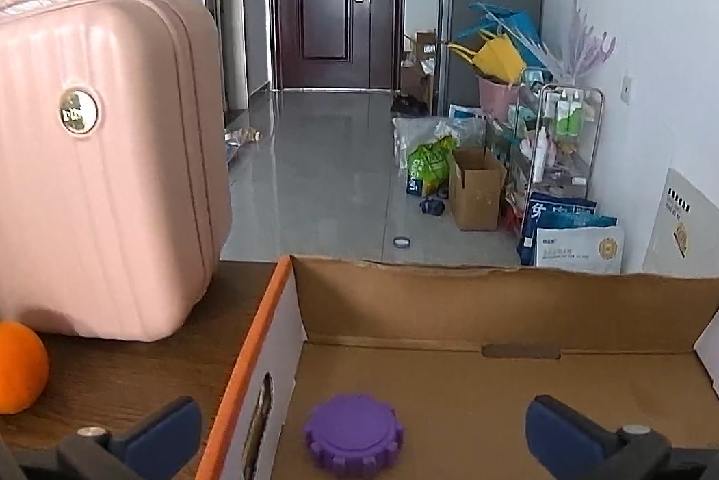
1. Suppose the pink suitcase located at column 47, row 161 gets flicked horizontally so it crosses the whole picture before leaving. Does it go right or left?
right
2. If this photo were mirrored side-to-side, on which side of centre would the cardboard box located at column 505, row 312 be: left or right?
left
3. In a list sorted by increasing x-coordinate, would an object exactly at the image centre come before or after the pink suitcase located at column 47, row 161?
after
